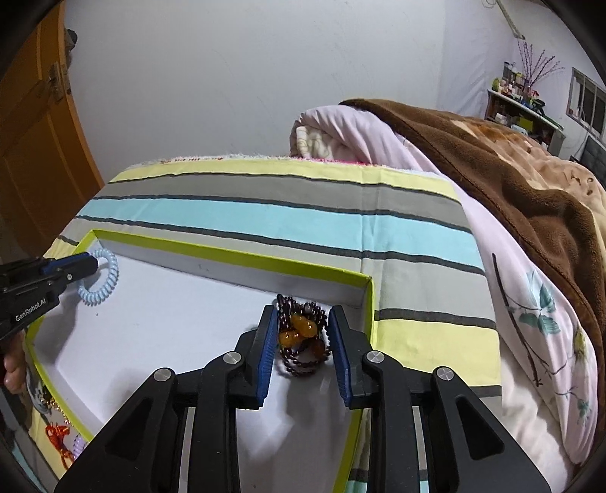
Which one's further back, the spot at (271,98) or the striped cloth at (265,224)? Use a full sentence.
Between the spot at (271,98) and the striped cloth at (265,224), the one lying at greater depth is the spot at (271,98).
Which one's further back, the spot at (430,290) or the spot at (385,178)? Use a full sentence.
Between the spot at (430,290) and the spot at (385,178), the one lying at greater depth is the spot at (385,178).
Which one's further back, the spot at (154,247) or the spot at (427,362)? Use a full sentence.
Between the spot at (154,247) and the spot at (427,362), the one lying at greater depth is the spot at (154,247).
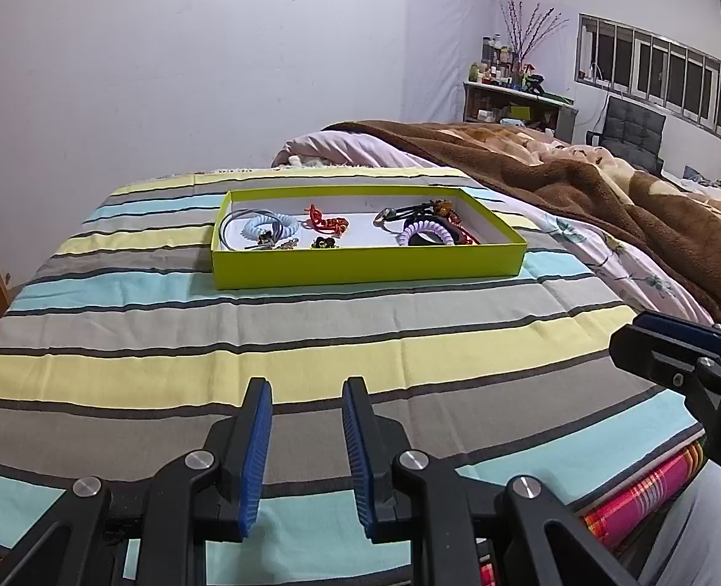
Which one's further back, the striped cloth at (254,353) or the spot at (186,242)? Use a full sentence.
Between the striped cloth at (254,353) and the spot at (186,242), the one lying at greater depth is the spot at (186,242).
Which one's further back, the spot at (453,267) or the spot at (340,458)? Use a full sentence.
Between the spot at (453,267) and the spot at (340,458), the one lying at greater depth is the spot at (453,267).
Which one's further back, the spot at (234,510) or the spot at (5,293)? Use a full sentence.
Between the spot at (234,510) and the spot at (5,293), the one lying at greater depth is the spot at (5,293).
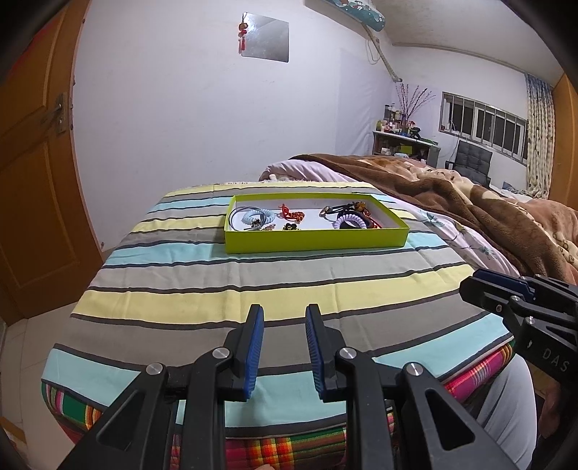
Which one's further back, the spot at (98,240) or the striped cloth at (252,285)? Use a full sentence.
Between the spot at (98,240) and the striped cloth at (252,285), the one lying at greater depth is the spot at (98,240).
Which one's further back, the spot at (132,212) or the spot at (277,236)? Use a full sentence.
Between the spot at (132,212) and the spot at (277,236), the one lying at greater depth is the spot at (132,212).
Which one's further back, the spot at (129,111) or the spot at (443,133)? Use a full sentence.
Between the spot at (129,111) and the spot at (443,133), the one lying at greater depth is the spot at (443,133).
